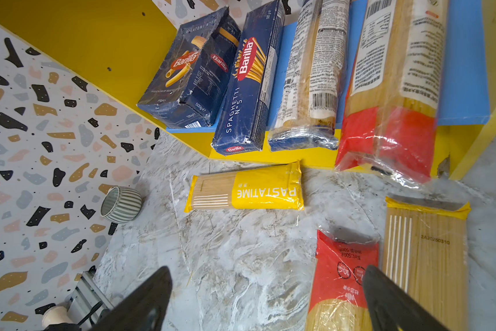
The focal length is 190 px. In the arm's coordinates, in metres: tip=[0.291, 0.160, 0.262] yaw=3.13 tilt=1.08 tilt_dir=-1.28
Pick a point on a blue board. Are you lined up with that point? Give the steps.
Blue board: pixel (464, 96)
Going straight down, the gripper lands at: (344, 281)
Gap right in the picture ≈ 0.149 m
Gap up in the picture ≈ 0.131 m
Picture right, in the arm's axes = (cos(yaw), sin(yaw)) = (cos(3.13), sin(3.13)) = (-1.000, 0.012)
Picture up, in the arm's axes = (-sin(yaw), cos(yaw)) = (-0.012, -1.000)
Move = gap right × picture right + gap up × picture up = 0.149 × (-1.000, 0.012) + 0.131 × (-0.012, -1.000) = (-0.151, -0.129) m
Target = tip + move = (0.291, 0.160) + (-0.151, -0.129) = (0.140, 0.031) m
Length of the move = √((-0.151)² + (-0.129)²) = 0.199 m
Lined up (within 0.02 m)? 0.199 ≥ 0.02, so no
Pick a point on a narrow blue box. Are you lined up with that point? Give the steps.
Narrow blue box: pixel (244, 118)
Going straight down, the gripper lands at: (344, 281)
Gap right in the picture ≈ -0.063 m
Gap up in the picture ≈ 0.170 m
Picture right, in the arm's axes = (cos(yaw), sin(yaw)) = (cos(3.13), sin(3.13)) = (-1.000, 0.012)
Picture up, in the arm's axes = (-sin(yaw), cos(yaw)) = (-0.012, -1.000)
Move = gap right × picture right + gap up × picture up = -0.063 × (-1.000, 0.012) + 0.170 × (-0.012, -1.000) = (0.061, -0.171) m
Target = tip + move = (0.291, 0.160) + (0.061, -0.171) = (0.352, -0.011) m
Length of the move = √(0.061² + (-0.171)²) = 0.182 m
Lined up (within 0.02 m)? 0.182 ≥ 0.02, so no
